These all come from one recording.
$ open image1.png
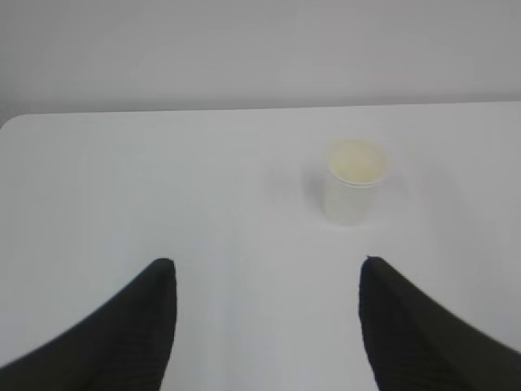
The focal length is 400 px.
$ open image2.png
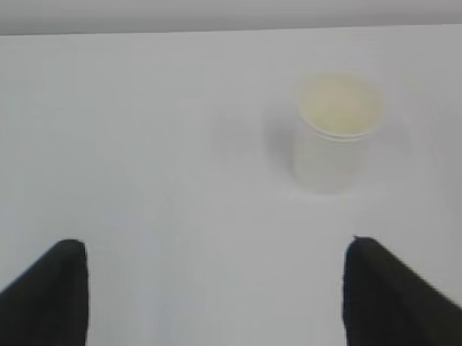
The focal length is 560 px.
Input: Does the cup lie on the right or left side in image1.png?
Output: right
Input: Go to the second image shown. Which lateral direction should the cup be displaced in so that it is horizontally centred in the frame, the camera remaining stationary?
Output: left
